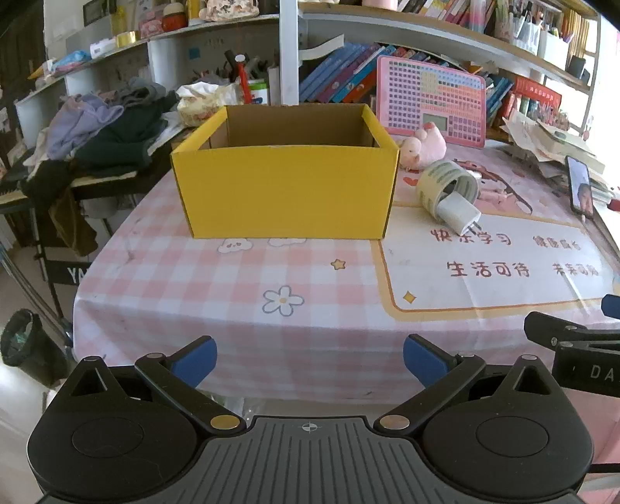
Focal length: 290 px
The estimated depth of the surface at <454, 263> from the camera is 32.3 cm.
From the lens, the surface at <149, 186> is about 49.7 cm away.
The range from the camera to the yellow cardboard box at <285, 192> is 30.3 cm.
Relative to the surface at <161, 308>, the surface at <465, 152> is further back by 34.8 cm.
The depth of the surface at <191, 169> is 28.0 cm.
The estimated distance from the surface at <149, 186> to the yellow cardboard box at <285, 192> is 36.2 cm.
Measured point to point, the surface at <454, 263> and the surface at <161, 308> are 33.8 cm apart.
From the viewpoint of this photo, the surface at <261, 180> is 29.2 cm away.
